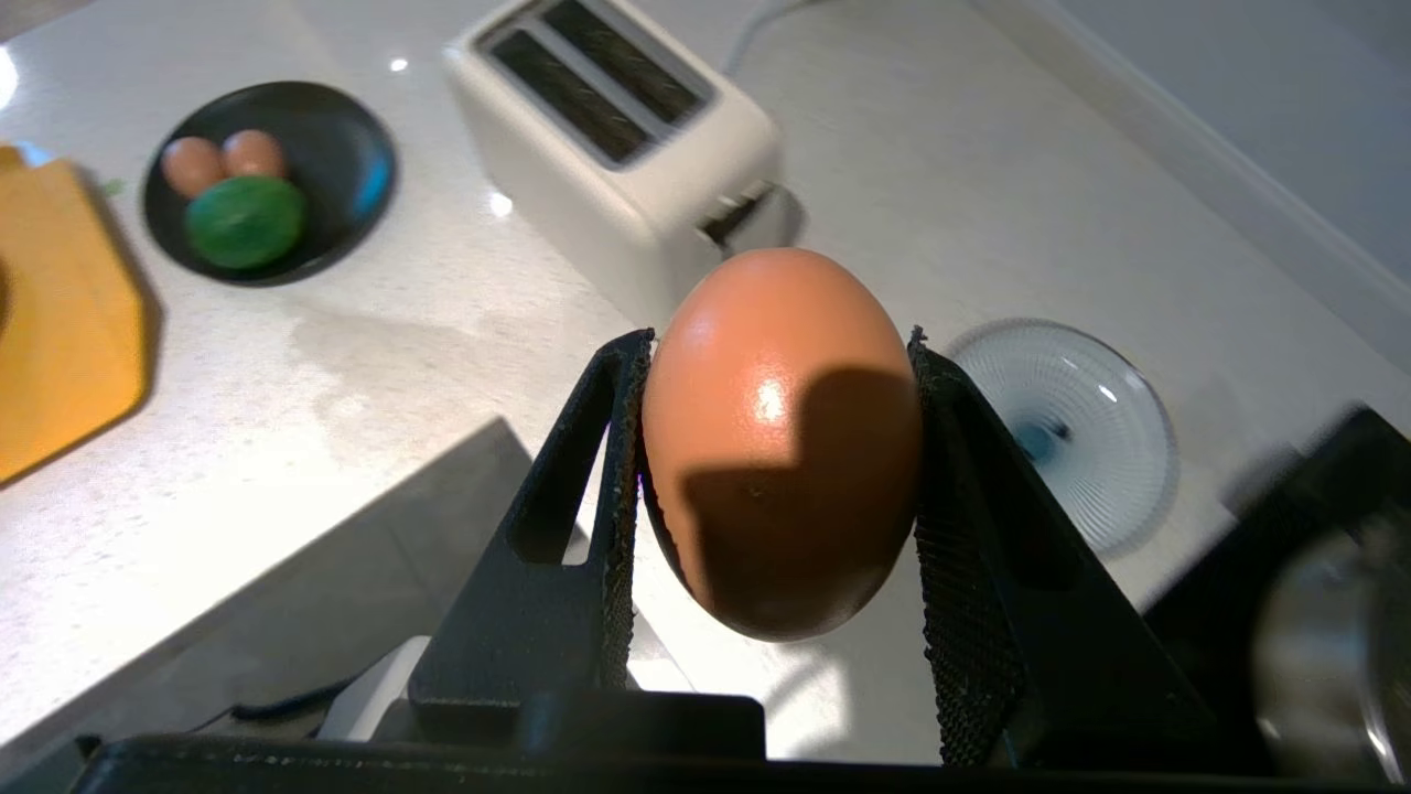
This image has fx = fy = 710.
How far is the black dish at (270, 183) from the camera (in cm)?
59.8
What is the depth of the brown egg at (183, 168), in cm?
56.6
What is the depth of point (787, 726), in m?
0.467
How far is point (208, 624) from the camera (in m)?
0.495
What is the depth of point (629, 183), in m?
0.419
